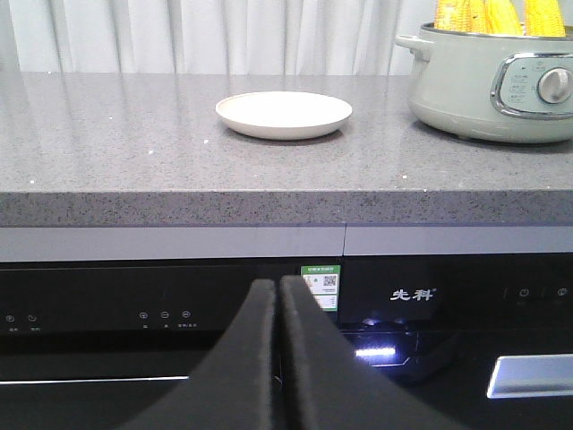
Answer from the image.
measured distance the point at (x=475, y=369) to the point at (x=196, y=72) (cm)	83
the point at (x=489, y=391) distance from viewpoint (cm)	59
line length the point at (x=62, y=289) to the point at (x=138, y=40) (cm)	69
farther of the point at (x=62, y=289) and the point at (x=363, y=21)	point at (x=363, y=21)
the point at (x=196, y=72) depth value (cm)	105
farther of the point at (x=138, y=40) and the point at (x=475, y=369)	point at (x=138, y=40)
